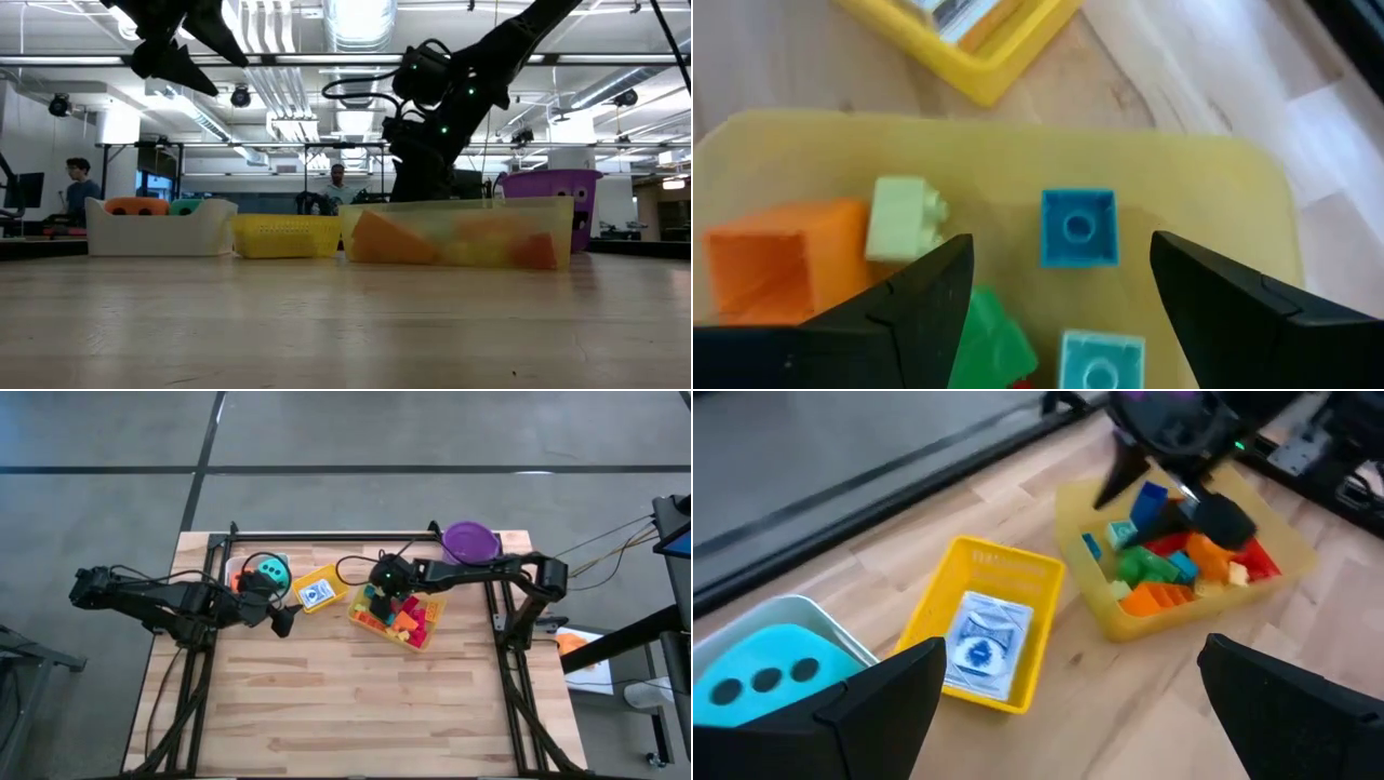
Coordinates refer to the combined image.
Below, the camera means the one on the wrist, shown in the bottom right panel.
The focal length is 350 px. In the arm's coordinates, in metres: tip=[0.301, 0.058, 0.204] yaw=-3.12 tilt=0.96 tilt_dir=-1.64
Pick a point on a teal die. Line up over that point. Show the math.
Teal die: at (757, 666)
Going straight down, the gripper lands at: (1021, 760)
Gap right in the picture ~ -0.179 m
Gap up in the picture ~ 0.041 m
Picture right, in the arm's axes = (cos(yaw), sin(yaw)) = (cos(-3.12), sin(-3.12)) = (-1.000, -0.022)
Picture up, in the arm's axes = (-sin(yaw), cos(yaw)) = (0.022, -1.000)
Move = gap right * picture right + gap up * picture up = -0.179 * (-1.000, -0.022) + 0.041 * (0.022, -1.000) = (0.180, -0.037) m
New position = tip + move = (0.301, 0.058) + (0.180, -0.037) = (0.481, 0.021) m
Distance to move = sqrt(0.180**2 + (-0.037)**2) = 0.184 m
Lined up to begin with (within 0.02 m)? 0.184 >= 0.02, so no
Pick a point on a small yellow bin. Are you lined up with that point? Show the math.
Small yellow bin: at (933, 596)
Going straight down, the gripper lands at: (1021, 760)
Gap right in the picture ~ -0.086 m
Gap up in the picture ~ 0.126 m
Picture right, in the arm's axes = (cos(yaw), sin(yaw)) = (cos(-3.12), sin(-3.12)) = (-1.000, -0.022)
Picture up, in the arm's axes = (-sin(yaw), cos(yaw)) = (0.022, -1.000)
Move = gap right * picture right + gap up * picture up = -0.086 * (-1.000, -0.022) + 0.126 * (0.022, -1.000) = (0.089, -0.124) m
New position = tip + move = (0.301, 0.058) + (0.089, -0.124) = (0.390, -0.066) m
Distance to move = sqrt(0.089**2 + (-0.124)**2) = 0.153 m
Lined up (within 0.02 m)? 0.153 >= 0.02, so no
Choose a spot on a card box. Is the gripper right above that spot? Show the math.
Card box: at (980, 641)
Going straight down, the gripper lands at: (1021, 760)
Gap right in the picture ~ -0.041 m
Gap up in the picture ~ 0.088 m
Picture right, in the arm's axes = (cos(yaw), sin(yaw)) = (cos(-3.12), sin(-3.12)) = (-1.000, -0.022)
Picture up, in the arm's axes = (-sin(yaw), cos(yaw)) = (0.022, -1.000)
Move = gap right * picture right + gap up * picture up = -0.041 * (-1.000, -0.022) + 0.088 * (0.022, -1.000) = (0.043, -0.087) m
New position = tip + move = (0.301, 0.058) + (0.043, -0.087) = (0.344, -0.029) m
Distance to move = sqrt(0.043**2 + (-0.087)**2) = 0.097 m
Lined up (within 0.02 m)? 0.097 >= 0.02, so no
